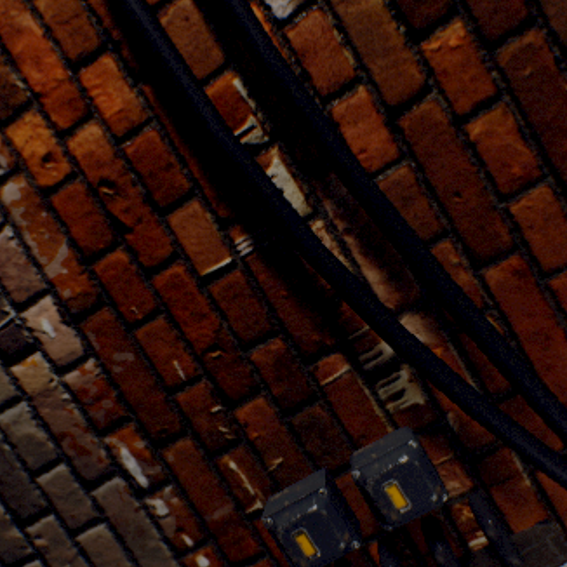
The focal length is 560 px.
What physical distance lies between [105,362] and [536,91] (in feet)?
3.14

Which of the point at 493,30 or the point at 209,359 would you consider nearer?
the point at 493,30

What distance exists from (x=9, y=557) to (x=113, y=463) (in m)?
0.35

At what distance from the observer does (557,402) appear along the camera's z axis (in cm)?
96

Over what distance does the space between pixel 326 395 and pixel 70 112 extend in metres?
0.75

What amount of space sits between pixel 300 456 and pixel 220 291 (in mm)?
375

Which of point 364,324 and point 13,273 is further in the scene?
point 13,273

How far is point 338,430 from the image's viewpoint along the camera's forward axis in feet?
3.60

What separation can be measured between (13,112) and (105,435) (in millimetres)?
674

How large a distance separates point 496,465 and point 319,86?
2.60 ft

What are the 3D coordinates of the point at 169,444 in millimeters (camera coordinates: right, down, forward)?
(-240, 345, 1155)

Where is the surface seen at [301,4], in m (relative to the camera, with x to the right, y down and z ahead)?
(0.03, -0.48, 1.05)

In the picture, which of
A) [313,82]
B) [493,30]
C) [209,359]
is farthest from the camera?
[209,359]

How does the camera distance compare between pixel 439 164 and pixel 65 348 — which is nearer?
pixel 439 164

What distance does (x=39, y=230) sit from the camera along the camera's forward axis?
117 centimetres

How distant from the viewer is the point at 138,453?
1.17 metres

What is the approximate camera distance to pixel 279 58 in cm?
99

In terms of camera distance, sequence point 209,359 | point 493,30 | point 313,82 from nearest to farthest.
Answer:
point 493,30 → point 313,82 → point 209,359

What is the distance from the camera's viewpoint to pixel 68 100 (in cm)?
114

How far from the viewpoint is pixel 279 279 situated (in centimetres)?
110

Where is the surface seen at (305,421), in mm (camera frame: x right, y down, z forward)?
(45, 286, 1108)

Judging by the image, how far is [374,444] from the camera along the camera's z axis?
1.07 m

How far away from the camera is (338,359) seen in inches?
42.9
